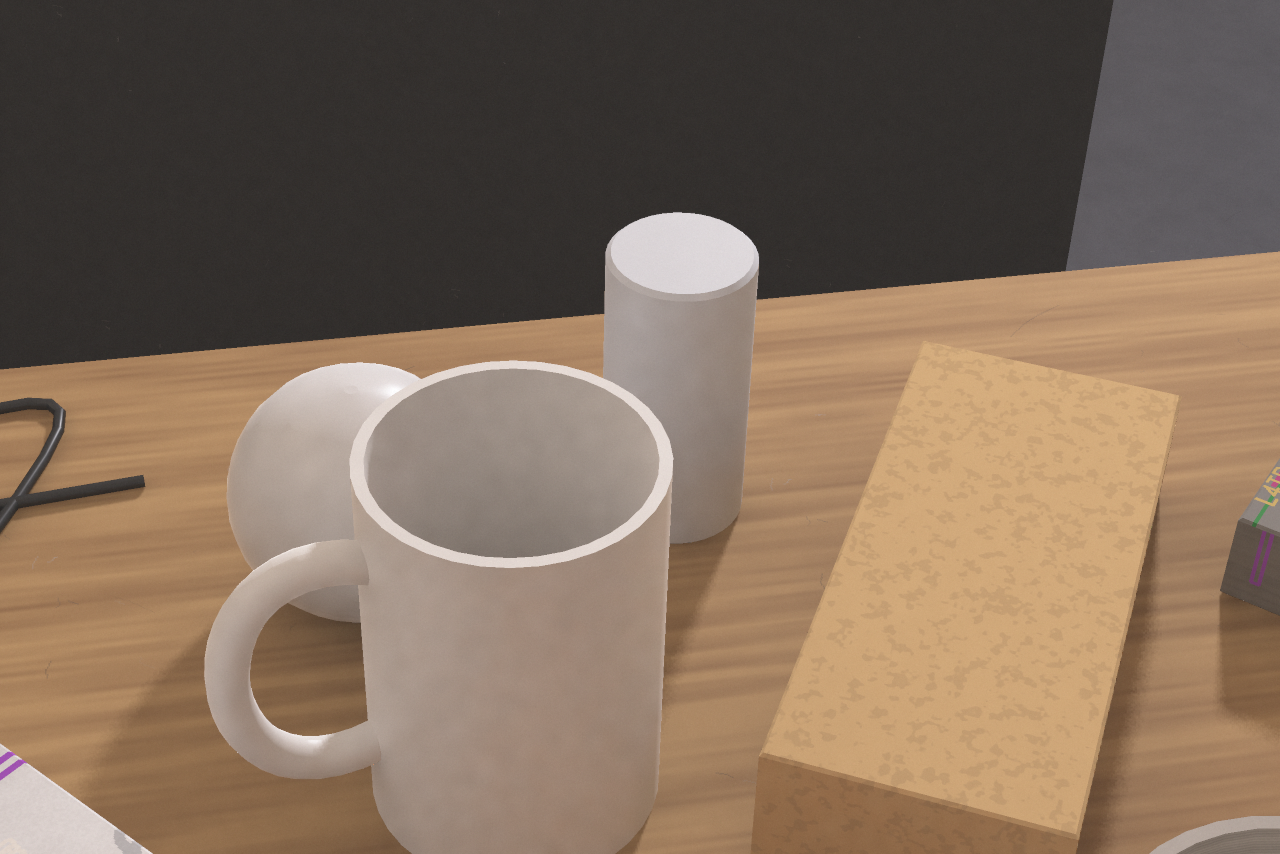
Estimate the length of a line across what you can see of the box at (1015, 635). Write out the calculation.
Physical span ≈ 7.2 cm
Opposite edges: (824, 591), (1120, 660)
Apparent span = √((1120 − 824)² + (660 − 591)²) = 304 px
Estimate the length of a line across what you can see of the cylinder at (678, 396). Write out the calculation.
Physical span ≈ 9.1 cm
Opposite edges: (676, 543), (682, 213)
Apparent span = √((682 − 676)² + (543 − 213)²) = 330 px
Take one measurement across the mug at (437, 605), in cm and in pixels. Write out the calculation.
Physical span ≈ 9.5 cm
Opposite edges: (229, 596), (665, 616)
Apparent span = √((665 − 229)² + (616 − 596)²) = 436 px
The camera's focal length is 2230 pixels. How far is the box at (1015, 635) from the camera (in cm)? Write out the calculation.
Distance from the camera = focal length × physical span / apparent span = 2230 × 7.2 / 304 = 52.8 cm
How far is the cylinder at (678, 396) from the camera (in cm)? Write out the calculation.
Distance from the camera = focal length × physical span / apparent span = 2230 × 9.1 / 330 = 61.5 cm
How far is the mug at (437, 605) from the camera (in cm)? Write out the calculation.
Distance from the camera = focal length × physical span / apparent span = 2230 × 9.5 / 436 = 48.6 cm
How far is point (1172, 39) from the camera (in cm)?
234.5
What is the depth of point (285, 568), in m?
0.47
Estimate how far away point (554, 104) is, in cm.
104.6
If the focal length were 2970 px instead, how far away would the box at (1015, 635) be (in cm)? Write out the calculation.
Distance from the camera = focal length × physical span / apparent span = 2970 × 7.2 / 304 = 70.3 cm
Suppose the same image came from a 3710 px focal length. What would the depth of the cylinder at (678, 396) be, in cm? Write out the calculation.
Distance from the camera = focal length × physical span / apparent span = 3710 × 9.1 / 330 = 102.3 cm
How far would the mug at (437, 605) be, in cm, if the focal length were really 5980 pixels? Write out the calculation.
Distance from the camera = focal length × physical span / apparent span = 5980 × 9.5 / 436 = 130.3 cm
